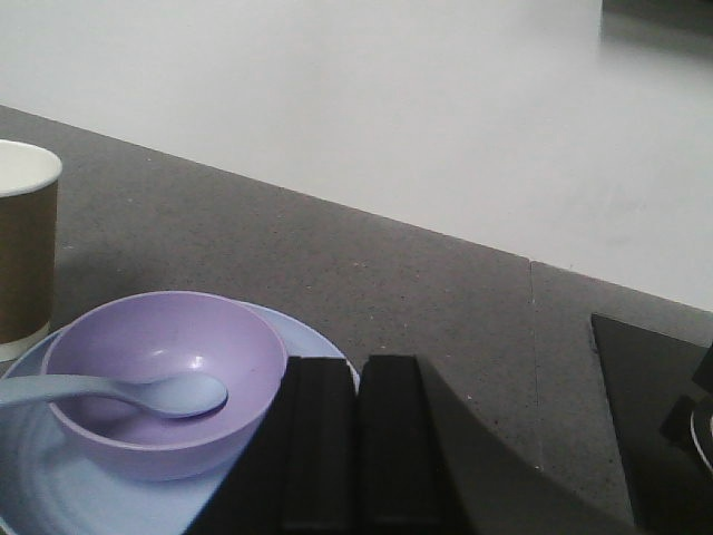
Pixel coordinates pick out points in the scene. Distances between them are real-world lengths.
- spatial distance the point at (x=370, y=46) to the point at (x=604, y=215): 0.329m
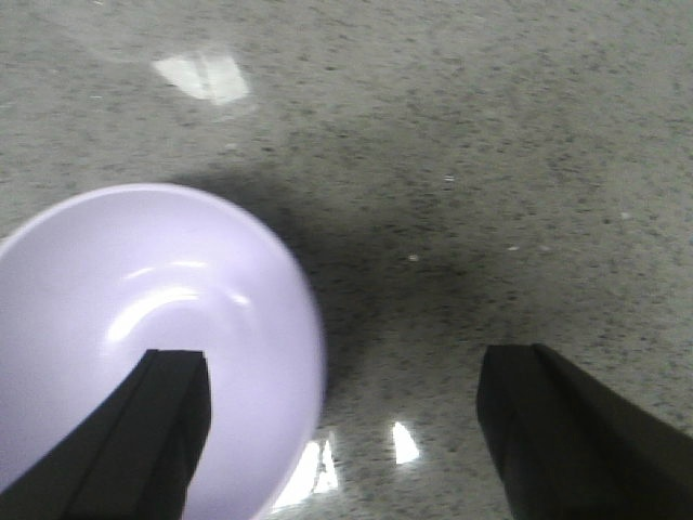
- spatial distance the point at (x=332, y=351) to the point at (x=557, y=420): 0.157m
